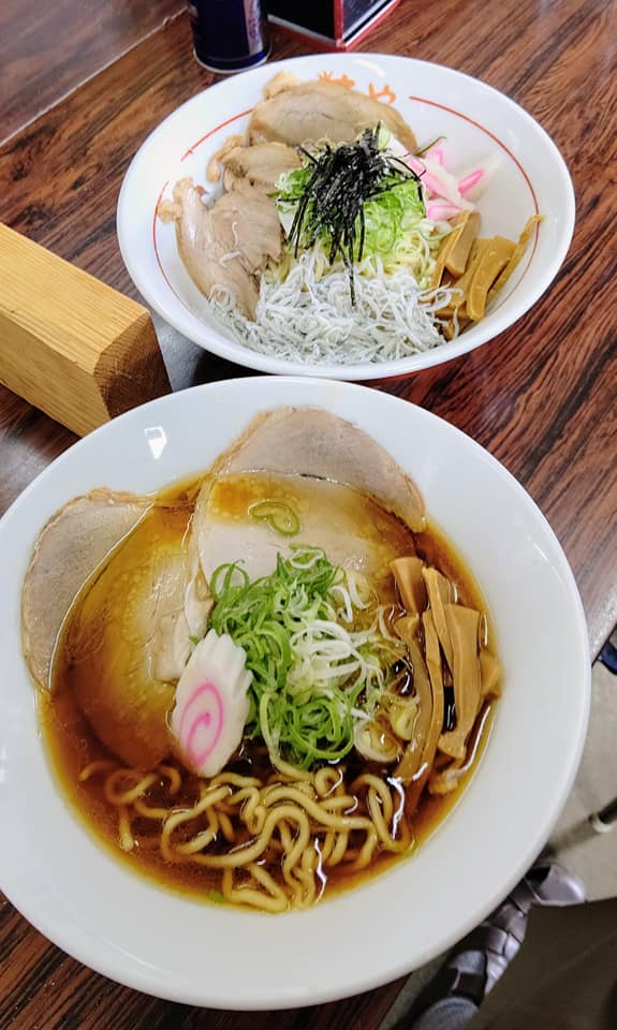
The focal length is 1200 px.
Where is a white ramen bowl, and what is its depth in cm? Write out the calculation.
Position in the image: (429, 118)
Edge pixels: (117, 215), (568, 173)
Apparent size = √((568 - 117)² + (215 - 173)²) = 453 px
Actual size ≈ 20.7 cm
Depth = focal length × actual size / apparent size = 1200 × 20.7 / 453 = 54.8 cm
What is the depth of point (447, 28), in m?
0.686
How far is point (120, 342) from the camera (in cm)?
47.1
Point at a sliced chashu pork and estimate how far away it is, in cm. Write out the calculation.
Position in the image: (114, 615)
Edge pixels: (101, 490), (129, 763)
Apparent size = √((129 - 101)² + (763 - 490)²) = 274 px
Actual size ≈ 10.2 cm
Depth = focal length × actual size / apparent size = 1200 × 10.2 / 274 = 44.7 cm
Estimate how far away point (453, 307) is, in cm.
52.6
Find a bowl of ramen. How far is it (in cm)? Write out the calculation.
Position in the image: (346, 215)
Edge pixels: (117, 224), (571, 205)
Apparent size = √((571 - 117)² + (224 - 205)²) = 454 px
Actual size ≈ 20.6 cm
Depth = focal length × actual size / apparent size = 1200 × 20.6 / 454 = 54.4 cm
